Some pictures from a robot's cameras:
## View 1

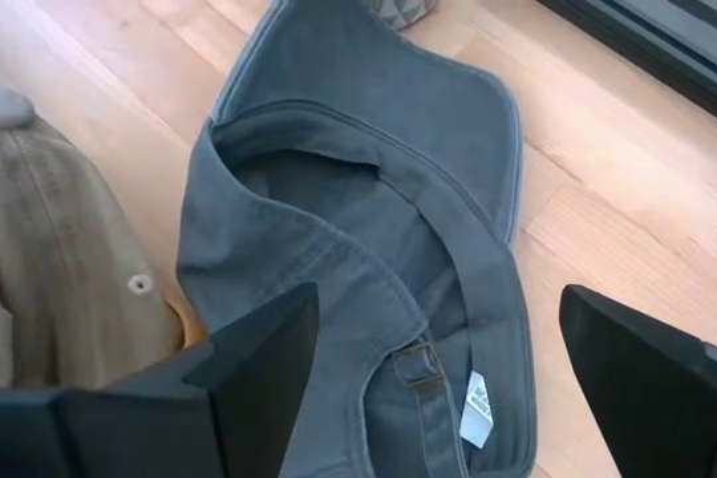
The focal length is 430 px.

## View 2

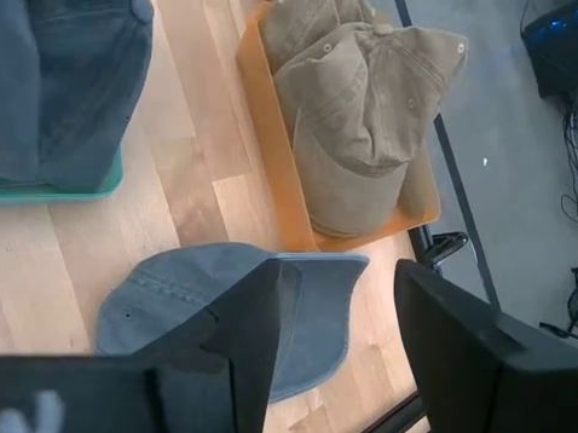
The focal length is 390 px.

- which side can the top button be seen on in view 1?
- Left.
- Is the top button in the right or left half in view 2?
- Right.
